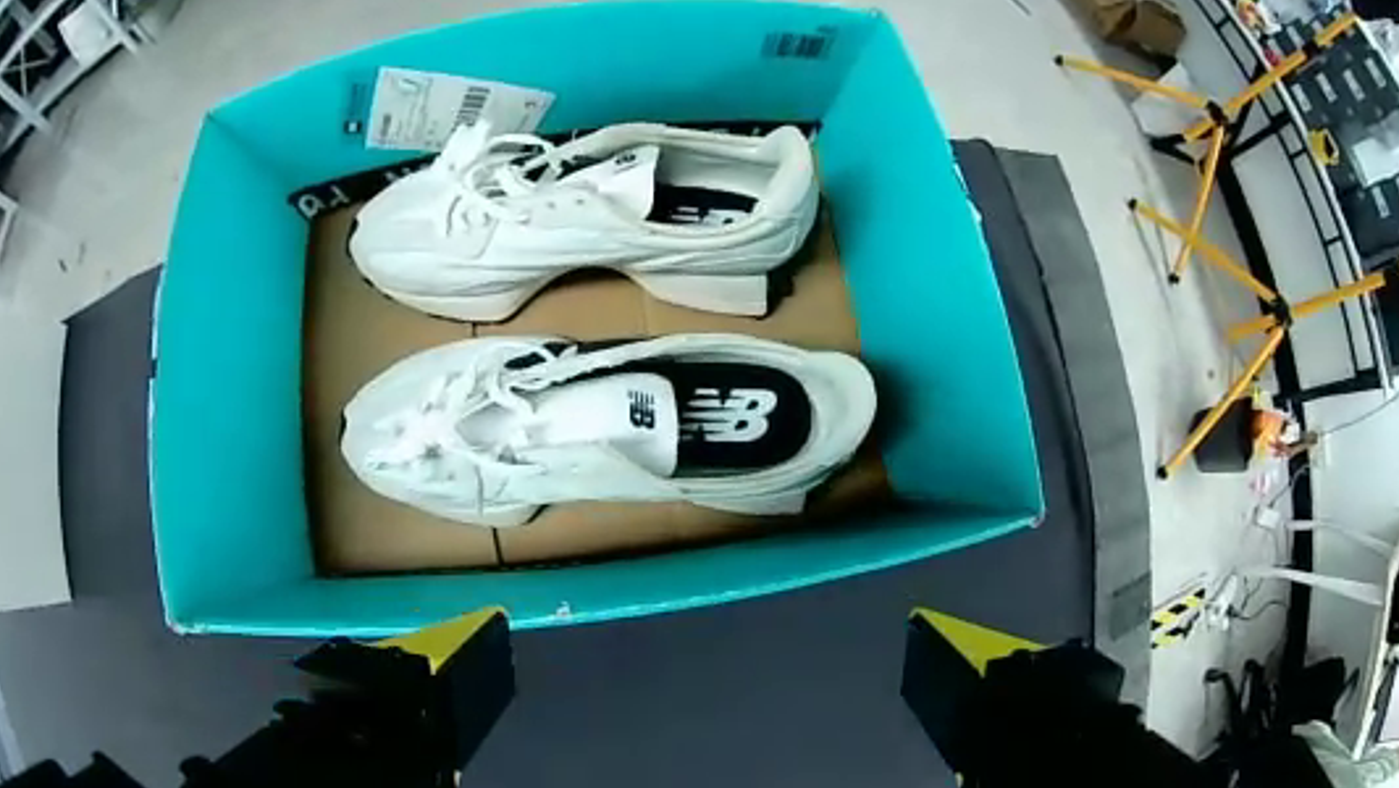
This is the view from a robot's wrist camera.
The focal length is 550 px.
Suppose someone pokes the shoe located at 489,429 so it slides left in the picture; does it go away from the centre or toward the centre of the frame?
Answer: away from the centre
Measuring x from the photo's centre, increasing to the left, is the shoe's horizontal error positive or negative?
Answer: positive
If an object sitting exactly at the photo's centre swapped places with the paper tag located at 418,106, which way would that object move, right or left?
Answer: left
